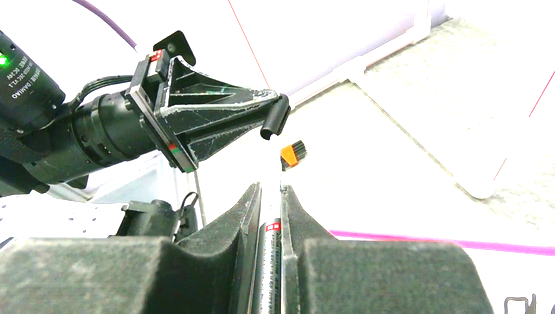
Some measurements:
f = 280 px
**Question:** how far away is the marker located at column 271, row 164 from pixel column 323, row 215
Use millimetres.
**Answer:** Approx. 341 mm.

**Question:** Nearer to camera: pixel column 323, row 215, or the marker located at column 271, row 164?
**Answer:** The marker located at column 271, row 164.

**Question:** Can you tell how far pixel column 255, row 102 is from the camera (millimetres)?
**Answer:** Approx. 205 mm.

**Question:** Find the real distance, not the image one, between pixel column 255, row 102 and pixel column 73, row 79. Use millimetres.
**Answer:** Approx. 480 mm.

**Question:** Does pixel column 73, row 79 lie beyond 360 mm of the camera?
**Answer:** Yes.

